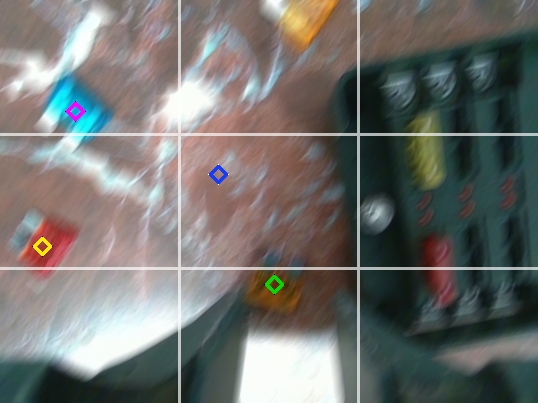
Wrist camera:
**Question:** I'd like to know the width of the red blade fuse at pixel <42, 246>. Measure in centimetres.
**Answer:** 1.8

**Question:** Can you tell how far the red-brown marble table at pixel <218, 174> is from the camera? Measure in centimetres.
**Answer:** 14.1

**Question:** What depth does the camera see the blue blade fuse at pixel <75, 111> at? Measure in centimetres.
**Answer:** 13.3

